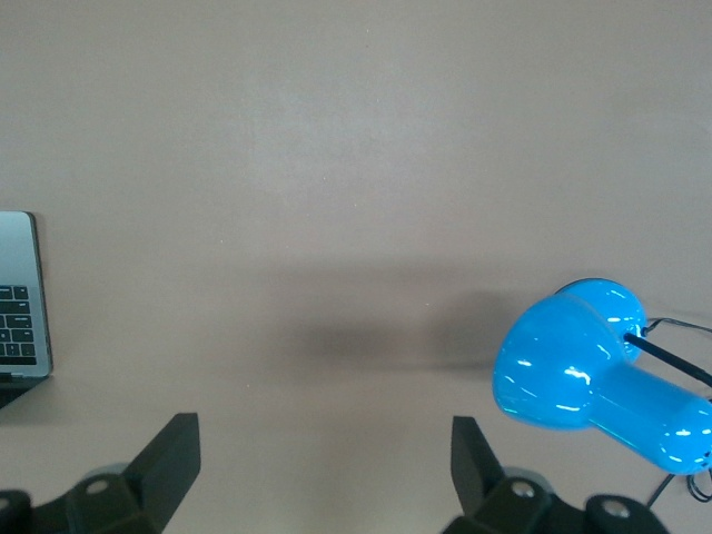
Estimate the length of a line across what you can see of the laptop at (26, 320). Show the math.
Actual size ≈ 22.1 cm
Edges: (26, 213), (26, 392)
Size in pixels = 392 - 213 = 179 px
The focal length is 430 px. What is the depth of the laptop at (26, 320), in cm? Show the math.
Depth = focal length × actual size / size in pixels = 430 × 22.1 / 179 = 53.1 cm
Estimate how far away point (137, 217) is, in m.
0.523
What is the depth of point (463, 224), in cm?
53.0
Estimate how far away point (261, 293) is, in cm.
54.2
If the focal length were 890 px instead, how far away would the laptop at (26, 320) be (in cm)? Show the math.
Depth = focal length × actual size / size in pixels = 890 × 22.1 / 179 = 109.9 cm
